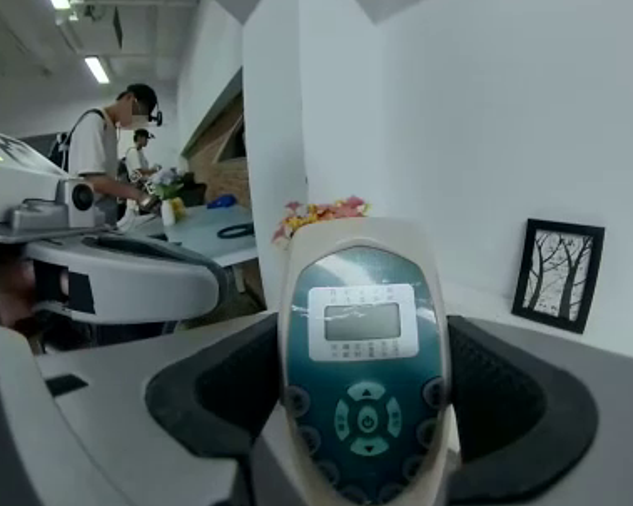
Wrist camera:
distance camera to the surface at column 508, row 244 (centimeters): 33.7
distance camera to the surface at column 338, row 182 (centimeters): 48.0
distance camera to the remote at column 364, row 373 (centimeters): 9.5
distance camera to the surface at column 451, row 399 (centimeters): 9.4
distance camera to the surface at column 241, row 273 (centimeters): 184.3
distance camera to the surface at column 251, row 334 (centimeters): 9.8
